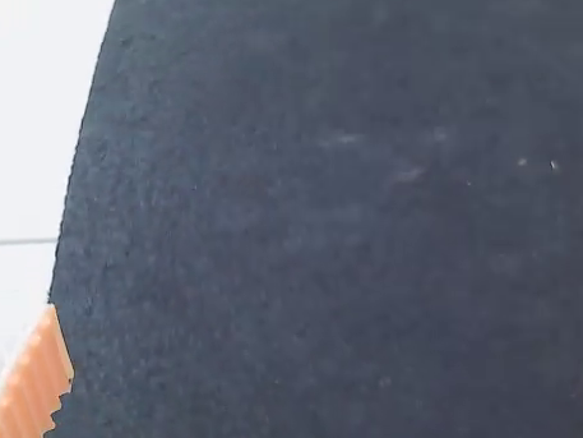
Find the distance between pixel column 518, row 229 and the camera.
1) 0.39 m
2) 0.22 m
1
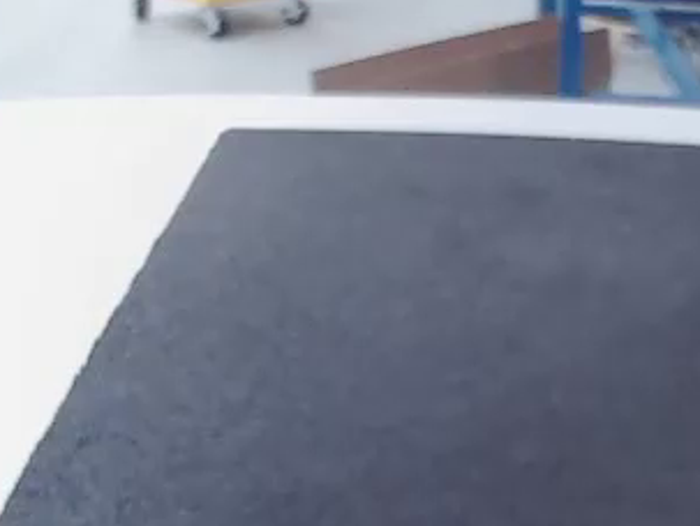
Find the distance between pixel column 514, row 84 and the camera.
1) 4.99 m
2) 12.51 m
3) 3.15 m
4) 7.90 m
3
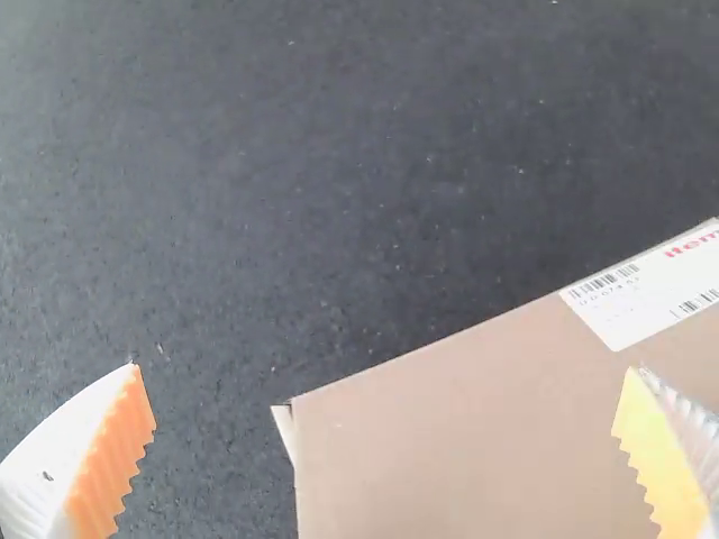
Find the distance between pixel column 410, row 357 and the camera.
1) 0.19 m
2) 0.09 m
1
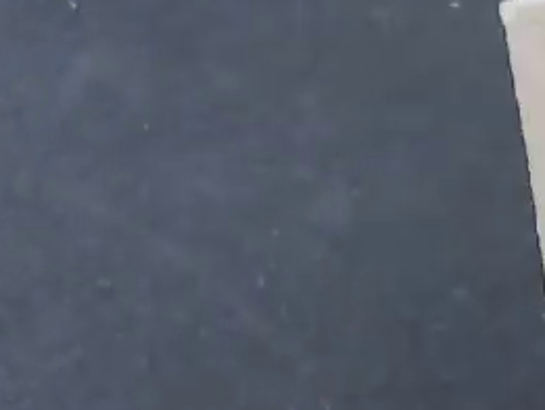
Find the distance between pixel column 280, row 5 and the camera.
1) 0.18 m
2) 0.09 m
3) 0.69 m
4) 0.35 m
4
